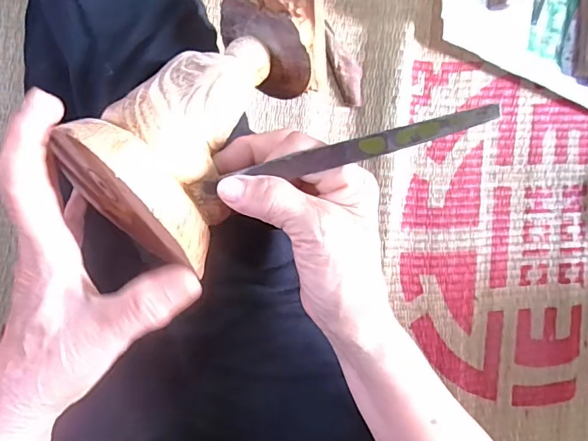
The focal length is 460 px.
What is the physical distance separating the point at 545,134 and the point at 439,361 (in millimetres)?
284

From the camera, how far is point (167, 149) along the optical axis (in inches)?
9.70

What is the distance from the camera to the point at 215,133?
0.261 m

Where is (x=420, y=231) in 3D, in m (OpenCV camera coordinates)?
(0.141, 0.012, 0.516)

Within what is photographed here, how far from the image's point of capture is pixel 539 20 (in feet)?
1.703

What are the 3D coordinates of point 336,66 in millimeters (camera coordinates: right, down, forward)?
(44, -160, 482)

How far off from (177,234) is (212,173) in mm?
45

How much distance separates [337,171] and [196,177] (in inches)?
3.03

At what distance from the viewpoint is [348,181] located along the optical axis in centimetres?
24.6

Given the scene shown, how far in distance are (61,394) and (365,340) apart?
158mm

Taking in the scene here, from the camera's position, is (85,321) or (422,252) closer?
(85,321)

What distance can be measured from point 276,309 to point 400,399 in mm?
104

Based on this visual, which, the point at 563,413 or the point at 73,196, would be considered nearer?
the point at 73,196

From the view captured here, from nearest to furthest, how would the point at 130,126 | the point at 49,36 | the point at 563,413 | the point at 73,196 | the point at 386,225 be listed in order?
the point at 130,126
the point at 73,196
the point at 49,36
the point at 386,225
the point at 563,413

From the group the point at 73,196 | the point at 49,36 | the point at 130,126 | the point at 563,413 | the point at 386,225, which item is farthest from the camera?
the point at 563,413

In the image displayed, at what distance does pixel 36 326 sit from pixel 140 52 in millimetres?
188

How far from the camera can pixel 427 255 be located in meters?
0.518

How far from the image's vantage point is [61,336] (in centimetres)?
21.8

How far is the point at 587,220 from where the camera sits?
1.782 feet

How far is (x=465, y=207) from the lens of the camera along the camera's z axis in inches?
20.41

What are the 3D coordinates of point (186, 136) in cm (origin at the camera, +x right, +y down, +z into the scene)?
(-5.9, -4.6, 25.3)

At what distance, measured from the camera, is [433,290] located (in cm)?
51.8

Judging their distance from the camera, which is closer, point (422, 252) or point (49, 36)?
point (49, 36)
